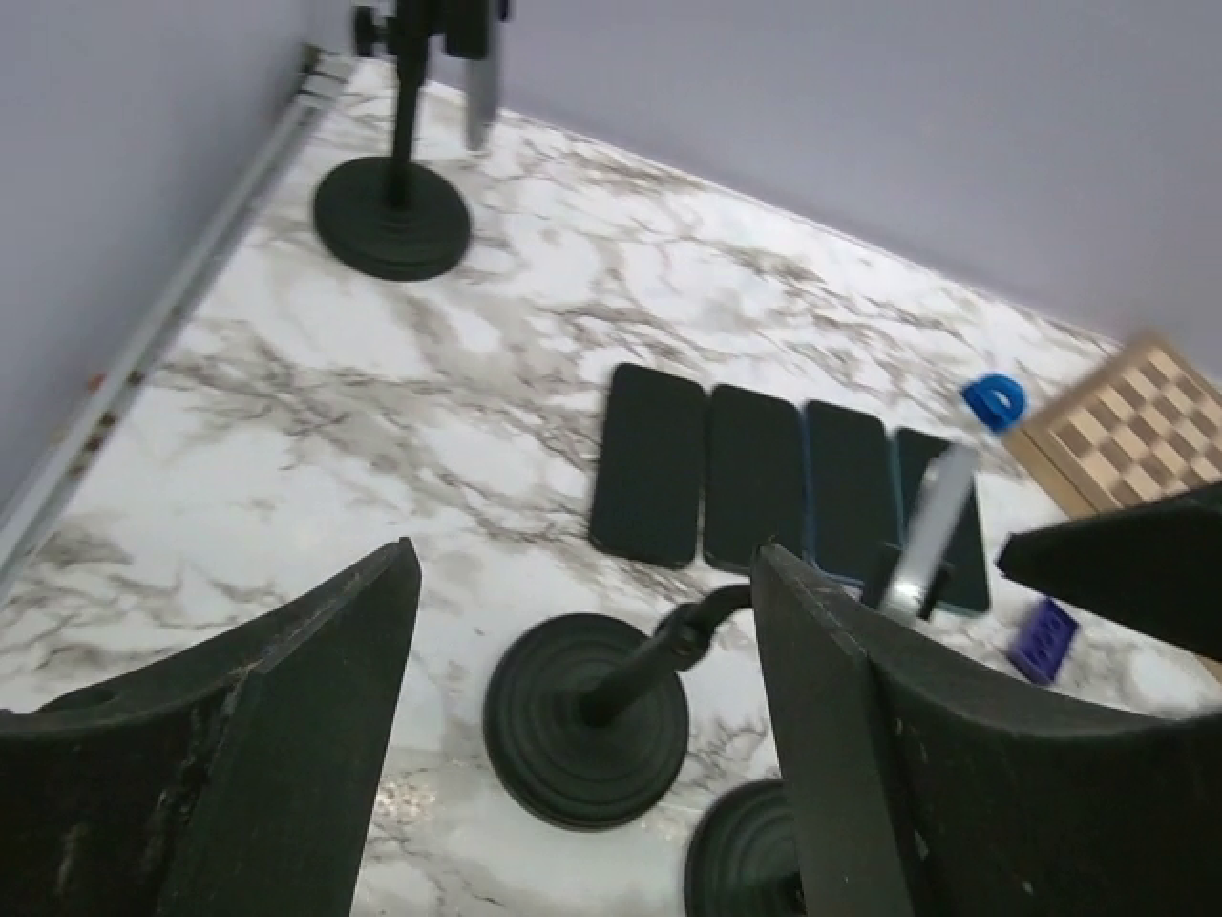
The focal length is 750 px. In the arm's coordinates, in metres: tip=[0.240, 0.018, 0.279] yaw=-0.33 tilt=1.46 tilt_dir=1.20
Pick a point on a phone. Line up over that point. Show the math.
Phone: at (930, 545)
Going straight down, the gripper lands at: (432, 795)
Error right in the picture ~ 0.092 m
Error up in the picture ~ 0.020 m
Picture right, in the arm's axes = (cos(yaw), sin(yaw)) = (cos(-0.33), sin(-0.33)) = (0.946, -0.324)
Picture up, in the arm's axes = (-sin(yaw), cos(yaw)) = (0.324, 0.946)
Move = error right * picture right + error up * picture up = 0.092 * (0.946, -0.324) + 0.020 * (0.324, 0.946) = (0.094, -0.011) m
Target = tip + move = (0.240, 0.018) + (0.094, -0.011) = (0.334, 0.007) m
Length of the move = sqrt(0.094**2 + (-0.011)**2) = 0.095 m
Lined up already (within 0.02 m)? 0.095 >= 0.02, so no
